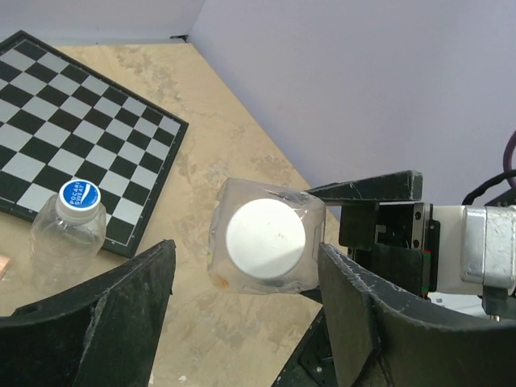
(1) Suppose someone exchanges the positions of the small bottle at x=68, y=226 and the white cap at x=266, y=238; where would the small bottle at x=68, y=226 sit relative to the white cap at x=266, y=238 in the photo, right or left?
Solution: Right
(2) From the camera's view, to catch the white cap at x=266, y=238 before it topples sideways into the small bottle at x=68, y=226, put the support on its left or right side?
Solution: Left
